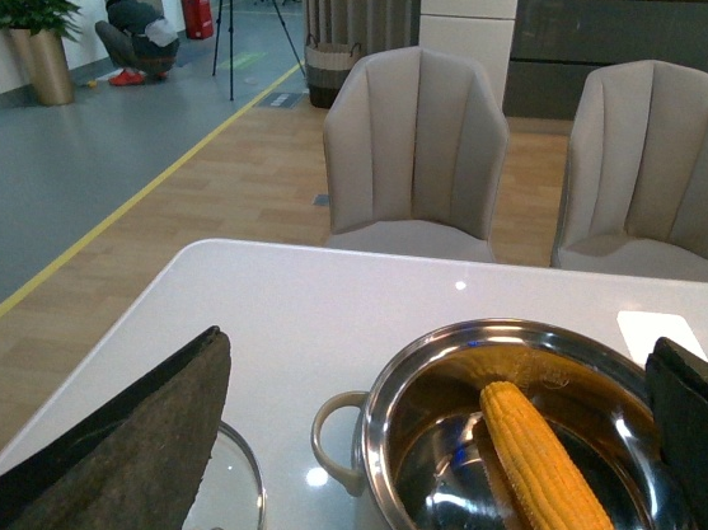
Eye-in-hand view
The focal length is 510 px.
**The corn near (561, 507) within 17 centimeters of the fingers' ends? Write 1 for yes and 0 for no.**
0

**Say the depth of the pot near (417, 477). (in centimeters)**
40.6

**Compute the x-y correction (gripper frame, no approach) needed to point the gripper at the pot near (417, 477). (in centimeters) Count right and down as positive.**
(1.5, 29.7)

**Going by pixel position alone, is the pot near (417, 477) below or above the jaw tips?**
below

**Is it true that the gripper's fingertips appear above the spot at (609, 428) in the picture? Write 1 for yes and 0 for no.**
1

